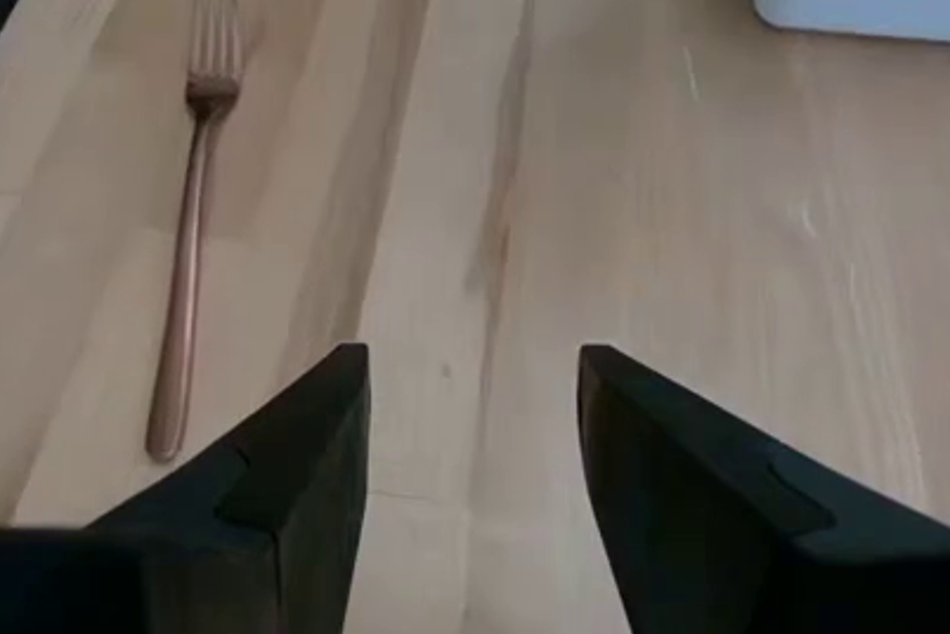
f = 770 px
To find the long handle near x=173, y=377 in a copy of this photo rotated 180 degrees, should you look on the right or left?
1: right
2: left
1: right
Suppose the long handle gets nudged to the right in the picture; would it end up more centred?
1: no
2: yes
2: yes
